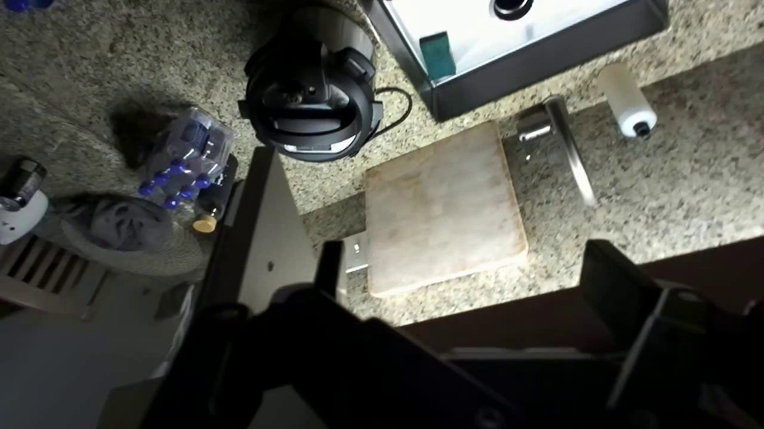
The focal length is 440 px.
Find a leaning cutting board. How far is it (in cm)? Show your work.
Location: (442, 208)
Edge pixels: (366, 228), (514, 190)
Size in the image = sqrt((514 - 366)^2 + (228 - 190)^2) = 153 px
Physical size: about 37.4 cm
Depth = focal length * physical size / size in the image = 440 * 37.4 / 153 = 107.6 cm
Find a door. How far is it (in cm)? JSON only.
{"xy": [278, 229], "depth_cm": 35.7}
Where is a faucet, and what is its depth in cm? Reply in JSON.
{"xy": [570, 148], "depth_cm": 73.0}
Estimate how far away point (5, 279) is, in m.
1.38
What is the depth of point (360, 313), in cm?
105.6
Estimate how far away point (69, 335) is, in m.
1.80
